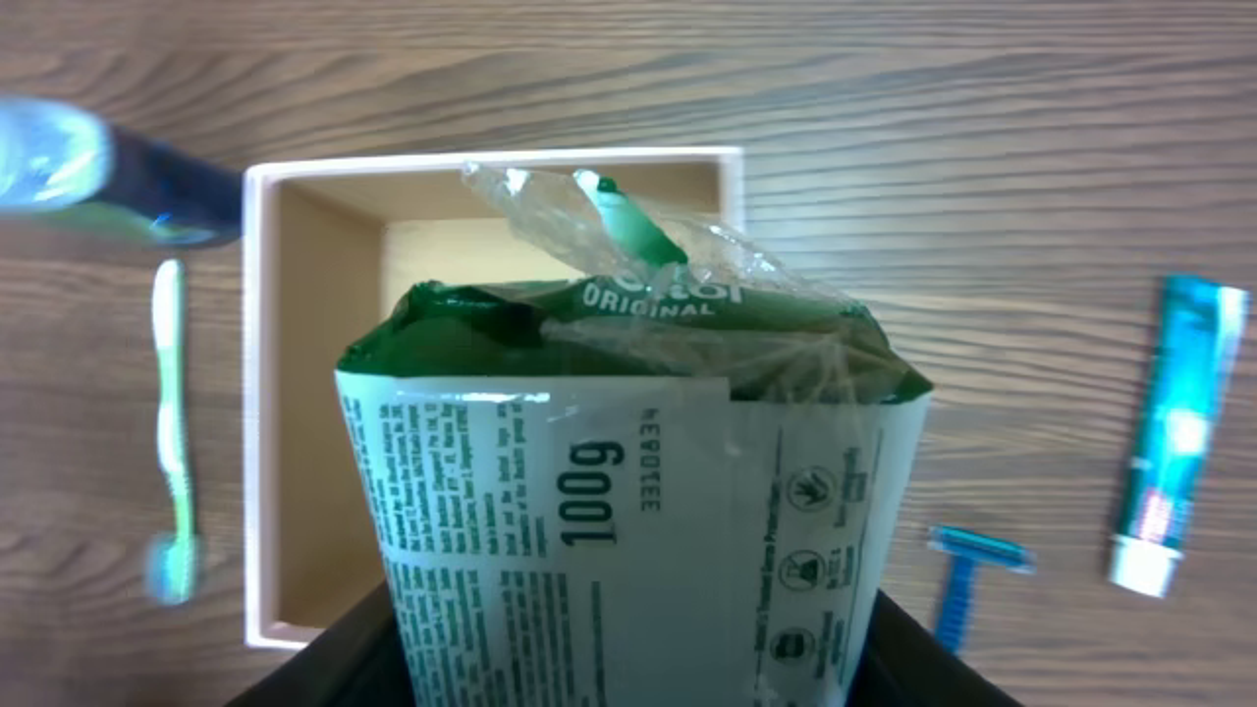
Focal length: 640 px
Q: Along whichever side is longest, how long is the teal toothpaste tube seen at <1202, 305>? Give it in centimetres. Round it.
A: Looks like 15 cm.
